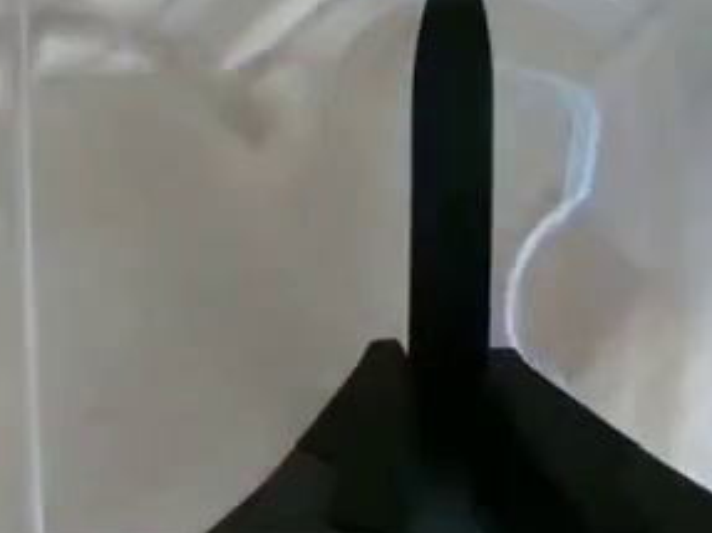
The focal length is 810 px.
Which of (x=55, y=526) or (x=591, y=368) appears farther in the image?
(x=591, y=368)

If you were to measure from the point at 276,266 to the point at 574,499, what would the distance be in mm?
82

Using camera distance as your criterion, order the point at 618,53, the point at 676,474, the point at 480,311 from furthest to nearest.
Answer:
the point at 618,53
the point at 480,311
the point at 676,474

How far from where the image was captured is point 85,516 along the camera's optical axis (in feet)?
0.439

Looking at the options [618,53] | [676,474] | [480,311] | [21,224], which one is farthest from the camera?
[618,53]

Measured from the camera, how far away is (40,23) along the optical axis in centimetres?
12.5

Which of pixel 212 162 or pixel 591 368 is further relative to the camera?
pixel 591 368

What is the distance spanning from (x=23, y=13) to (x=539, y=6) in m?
0.090

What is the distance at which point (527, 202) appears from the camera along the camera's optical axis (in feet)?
0.495

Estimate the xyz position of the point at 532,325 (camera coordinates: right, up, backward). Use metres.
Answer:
(0.034, -0.011, -0.154)

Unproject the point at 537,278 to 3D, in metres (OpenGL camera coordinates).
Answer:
(0.035, -0.002, -0.153)

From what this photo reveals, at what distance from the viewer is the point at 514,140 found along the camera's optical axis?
149mm

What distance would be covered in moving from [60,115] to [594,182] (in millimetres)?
97

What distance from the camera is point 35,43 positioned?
0.410ft

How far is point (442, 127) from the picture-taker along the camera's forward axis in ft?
0.318

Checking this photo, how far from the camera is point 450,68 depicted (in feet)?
0.319

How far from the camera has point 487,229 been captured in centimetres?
9.7

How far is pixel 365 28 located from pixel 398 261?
4.1cm

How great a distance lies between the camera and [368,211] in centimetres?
14.2

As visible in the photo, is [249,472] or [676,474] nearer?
[676,474]

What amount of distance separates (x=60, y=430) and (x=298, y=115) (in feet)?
0.213

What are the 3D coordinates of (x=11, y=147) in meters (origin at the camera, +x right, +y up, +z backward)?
(-0.054, 0.019, -0.125)

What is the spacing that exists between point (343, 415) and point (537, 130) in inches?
3.38
